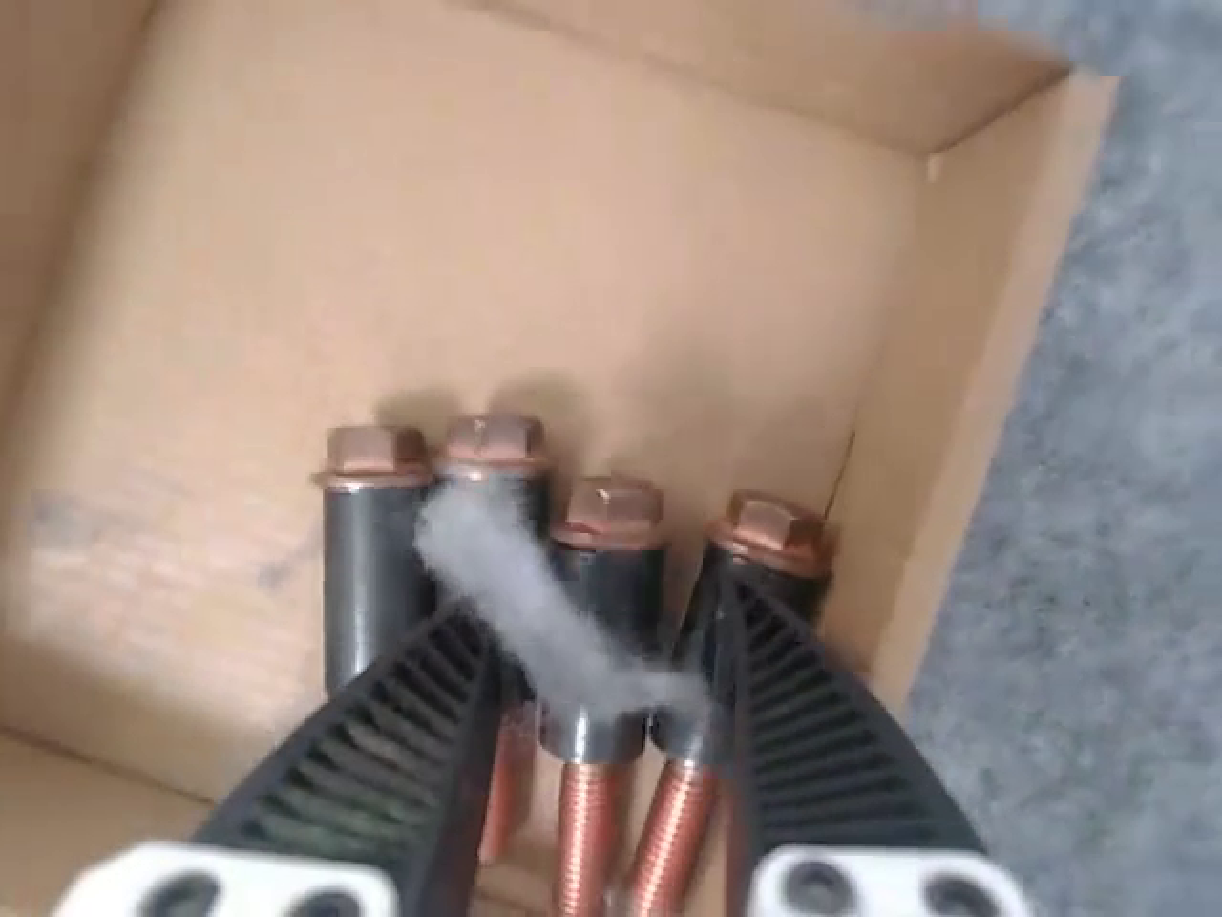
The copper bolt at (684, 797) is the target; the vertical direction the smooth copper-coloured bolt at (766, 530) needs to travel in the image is down.
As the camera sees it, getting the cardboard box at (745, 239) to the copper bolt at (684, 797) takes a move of 11 millimeters left, 94 millimeters down and 8 millimeters back.
